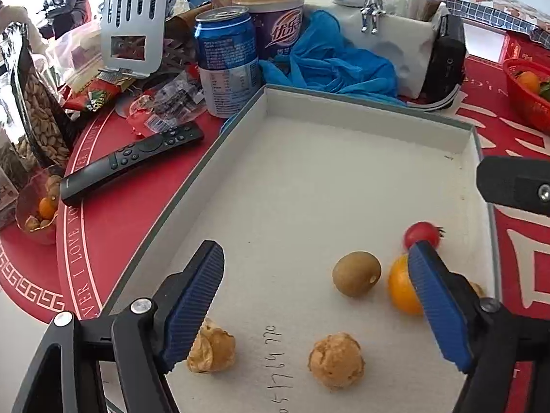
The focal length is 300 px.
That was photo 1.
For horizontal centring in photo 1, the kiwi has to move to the left.
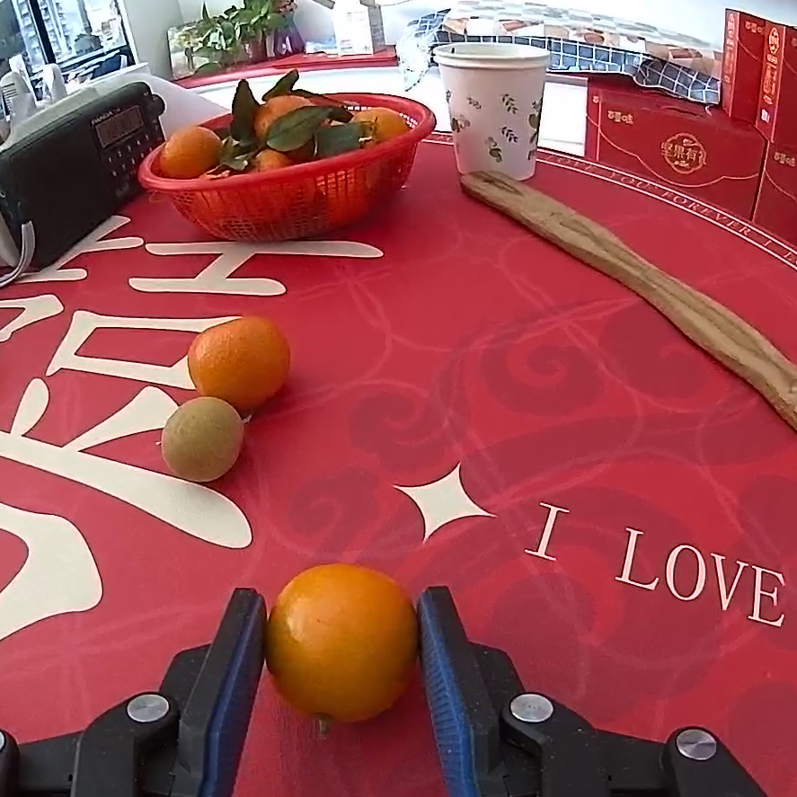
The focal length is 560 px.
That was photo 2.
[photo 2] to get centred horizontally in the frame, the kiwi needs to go right.
